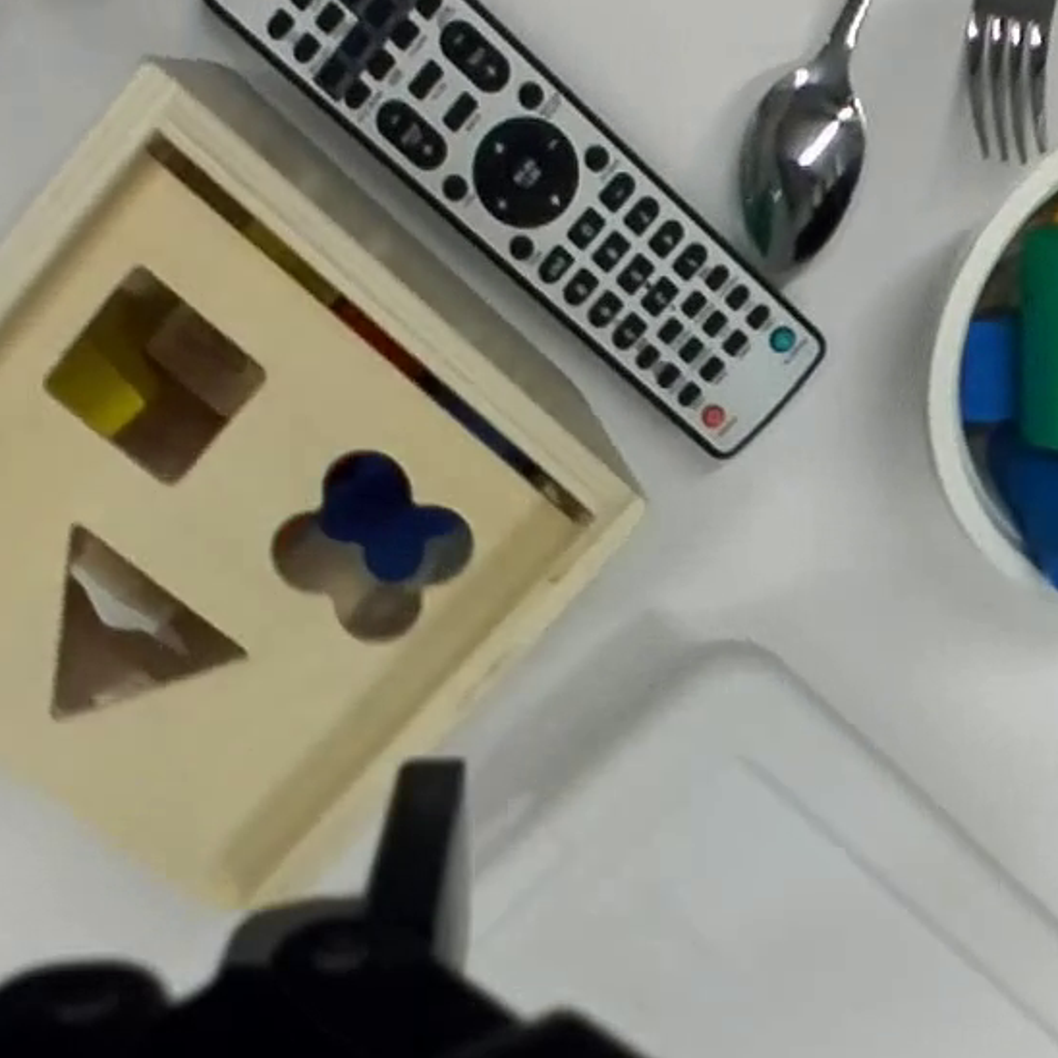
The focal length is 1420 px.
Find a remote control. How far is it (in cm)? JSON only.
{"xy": [514, 201], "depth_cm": 40.0}
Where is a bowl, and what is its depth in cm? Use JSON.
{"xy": [948, 367], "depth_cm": 43.5}
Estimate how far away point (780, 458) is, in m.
0.469
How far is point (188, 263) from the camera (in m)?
0.313
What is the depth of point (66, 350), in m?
0.322
